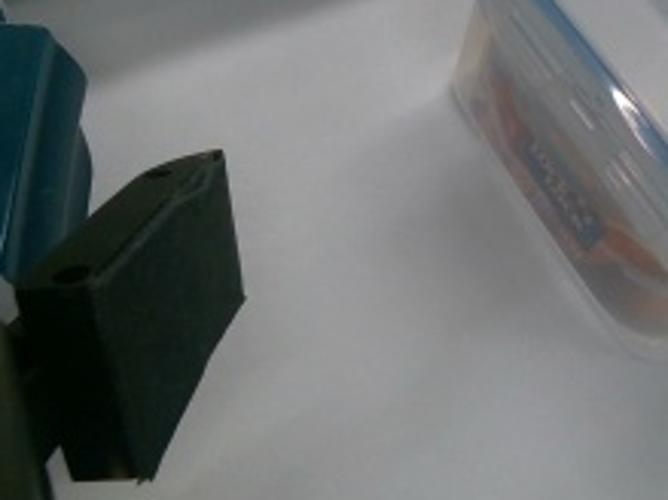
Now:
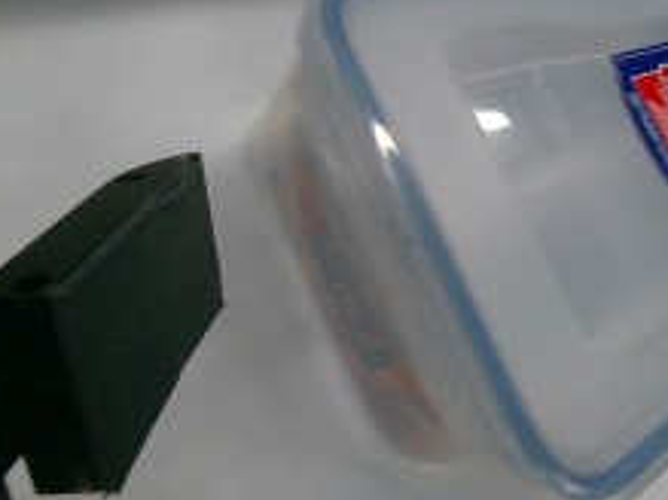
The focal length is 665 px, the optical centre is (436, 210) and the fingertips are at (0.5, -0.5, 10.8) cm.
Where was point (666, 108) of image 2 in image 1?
out of view
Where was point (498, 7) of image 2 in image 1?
out of view
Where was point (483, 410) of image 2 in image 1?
out of view
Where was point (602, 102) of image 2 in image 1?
out of view
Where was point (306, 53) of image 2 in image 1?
out of view
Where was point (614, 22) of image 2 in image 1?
out of view
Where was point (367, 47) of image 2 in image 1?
out of view
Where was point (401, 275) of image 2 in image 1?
[597, 134]
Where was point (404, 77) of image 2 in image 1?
out of view
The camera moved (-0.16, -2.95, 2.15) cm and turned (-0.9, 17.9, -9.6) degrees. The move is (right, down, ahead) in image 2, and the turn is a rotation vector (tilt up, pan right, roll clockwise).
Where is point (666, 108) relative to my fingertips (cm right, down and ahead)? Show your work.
In image 1: out of view, so can't triangulate
Depth by eye ~ 17.9 cm
Right of the camera = (x - centre x) * depth / focal length = (666 - 436) * 17.9 / 665 = 6.2 cm
Down from the camera = (y - centre y) * depth / focal length = (108 - 210) * 17.9 / 665 = -2.7 cm
Offset = (right, down, depth) - fingertips = (6.2, -2.7, 17.9) - (0.5, -0.5, 10.8) = (5.7, -2.2, 7.1) cm
Between the fingers? no
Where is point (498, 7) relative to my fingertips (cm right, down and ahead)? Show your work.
In image 1: out of view, so can't triangulate
Depth by eye ~ 16.1 cm
Right of the camera = (x - centre x) * depth / focal length = (498 - 436) * 16.1 / 665 = 1.5 cm
Down from the camera = (y - centre y) * depth / focal length = (7 - 210) * 16.1 / 665 = -4.9 cm
Offset = (right, down, depth) - fingertips = (1.5, -4.9, 16.1) - (0.5, -0.5, 10.8) = (1.0, -4.4, 5.3) cm
Between the fingers? no
